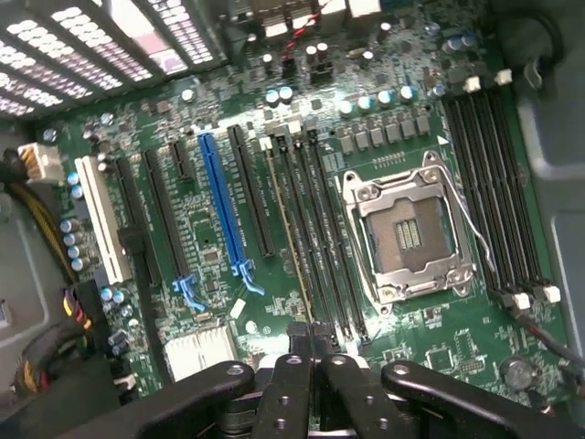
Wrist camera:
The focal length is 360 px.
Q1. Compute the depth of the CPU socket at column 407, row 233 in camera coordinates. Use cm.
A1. Its depth is about 24.6 cm.

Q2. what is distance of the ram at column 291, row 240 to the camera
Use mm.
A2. Roughly 248 mm from the viewpoint.

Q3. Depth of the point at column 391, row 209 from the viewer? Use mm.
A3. 244 mm, roughly.

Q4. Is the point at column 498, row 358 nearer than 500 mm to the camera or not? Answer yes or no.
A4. yes

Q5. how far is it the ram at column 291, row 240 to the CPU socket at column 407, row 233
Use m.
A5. Looks like 0.079 m.

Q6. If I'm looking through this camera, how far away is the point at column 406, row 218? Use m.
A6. About 0.244 m.

